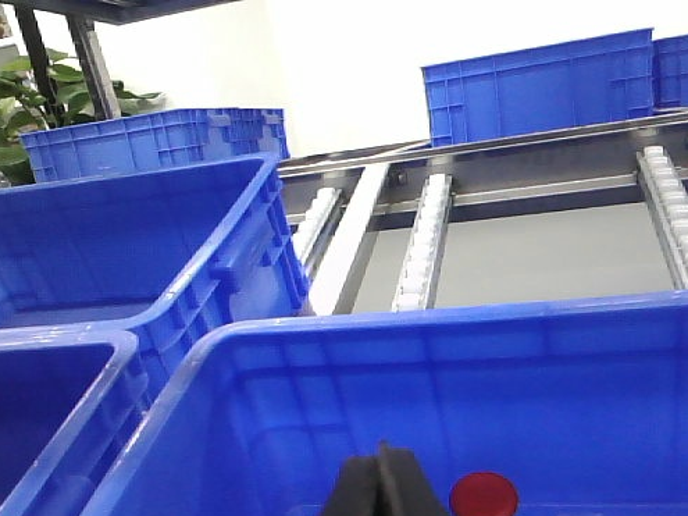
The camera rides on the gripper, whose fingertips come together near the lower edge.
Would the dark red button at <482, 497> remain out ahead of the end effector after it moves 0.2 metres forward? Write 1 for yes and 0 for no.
1
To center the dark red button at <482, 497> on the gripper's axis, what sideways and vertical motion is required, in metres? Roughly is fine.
right: 0.06, down: 0.17
